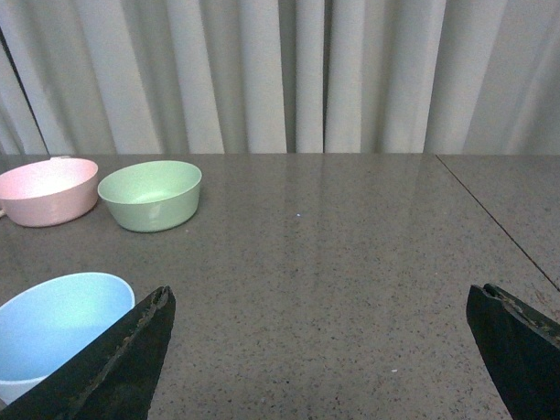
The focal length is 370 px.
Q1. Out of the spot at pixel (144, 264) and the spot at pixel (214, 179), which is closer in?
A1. Going with the spot at pixel (144, 264).

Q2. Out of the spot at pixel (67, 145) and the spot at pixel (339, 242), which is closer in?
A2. Going with the spot at pixel (339, 242).

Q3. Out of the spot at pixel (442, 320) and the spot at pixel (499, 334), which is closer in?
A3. Going with the spot at pixel (499, 334).

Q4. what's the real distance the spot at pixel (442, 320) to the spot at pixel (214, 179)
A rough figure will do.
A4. Around 37 cm.

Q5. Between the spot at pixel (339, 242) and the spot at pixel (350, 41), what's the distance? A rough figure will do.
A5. Best guess: 32 cm.

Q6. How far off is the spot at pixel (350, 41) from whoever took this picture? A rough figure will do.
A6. About 54 cm.

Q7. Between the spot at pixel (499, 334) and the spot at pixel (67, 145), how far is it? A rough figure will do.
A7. Around 73 cm.

